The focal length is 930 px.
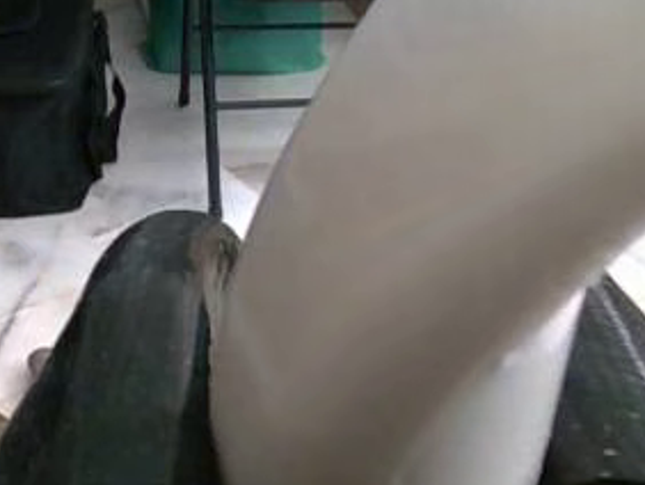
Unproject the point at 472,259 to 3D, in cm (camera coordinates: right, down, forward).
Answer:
(1.2, 0.1, 7.7)

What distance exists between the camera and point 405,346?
7.8cm

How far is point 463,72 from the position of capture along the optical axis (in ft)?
0.251

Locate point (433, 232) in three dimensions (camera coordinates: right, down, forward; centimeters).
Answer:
(0.9, -0.1, 7.8)

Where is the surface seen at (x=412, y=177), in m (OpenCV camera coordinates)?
(0.007, -0.005, 0.079)

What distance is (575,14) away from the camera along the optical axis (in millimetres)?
71

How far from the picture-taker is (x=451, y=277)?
3.06 inches

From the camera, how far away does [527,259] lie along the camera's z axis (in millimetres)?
76

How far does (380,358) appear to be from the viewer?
78 mm

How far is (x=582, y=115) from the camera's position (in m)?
0.071

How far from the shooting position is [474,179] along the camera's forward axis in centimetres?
7.5

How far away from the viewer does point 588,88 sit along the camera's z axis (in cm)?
7.1
